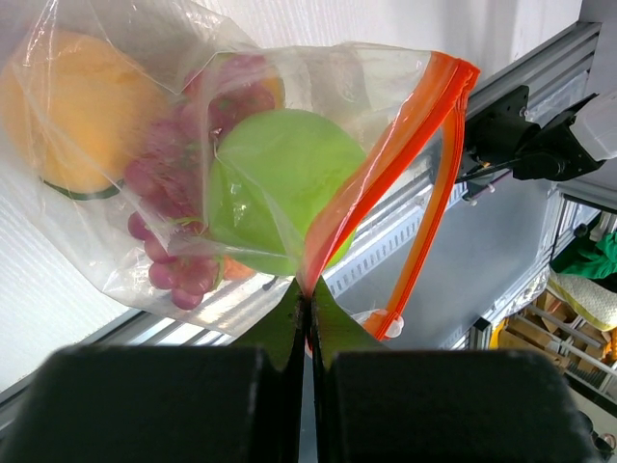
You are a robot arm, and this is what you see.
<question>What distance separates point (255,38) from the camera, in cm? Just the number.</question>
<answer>27.8</answer>
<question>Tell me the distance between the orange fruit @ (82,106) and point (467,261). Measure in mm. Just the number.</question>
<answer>618</answer>
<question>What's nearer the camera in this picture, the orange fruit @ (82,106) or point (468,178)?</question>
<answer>orange fruit @ (82,106)</answer>
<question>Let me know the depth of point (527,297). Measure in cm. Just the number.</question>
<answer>111.7</answer>
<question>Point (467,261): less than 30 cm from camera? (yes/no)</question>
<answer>no</answer>
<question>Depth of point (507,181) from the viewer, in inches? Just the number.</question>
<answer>24.9</answer>
